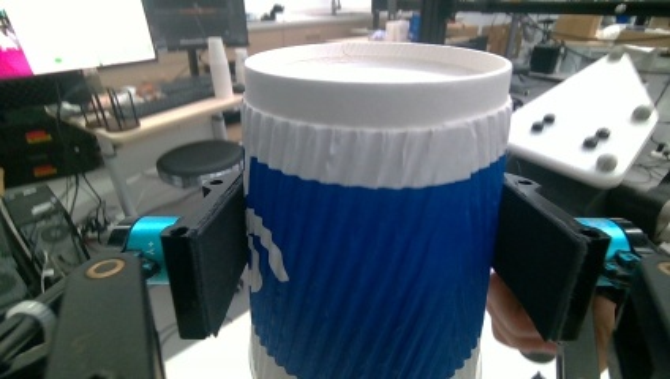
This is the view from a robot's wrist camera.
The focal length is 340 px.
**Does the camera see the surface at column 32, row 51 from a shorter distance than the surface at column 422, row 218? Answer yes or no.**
no

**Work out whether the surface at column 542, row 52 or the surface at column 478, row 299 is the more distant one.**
That's the surface at column 542, row 52.

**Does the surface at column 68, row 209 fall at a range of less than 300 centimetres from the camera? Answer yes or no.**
yes

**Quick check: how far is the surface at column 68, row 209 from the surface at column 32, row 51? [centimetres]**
About 99.4 centimetres, straight-line.

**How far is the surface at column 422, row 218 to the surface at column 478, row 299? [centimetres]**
3.3 centimetres or so.

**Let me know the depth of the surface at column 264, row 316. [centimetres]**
Looks like 8.7 centimetres.

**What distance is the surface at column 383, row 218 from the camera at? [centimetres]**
Its depth is about 6.7 centimetres.

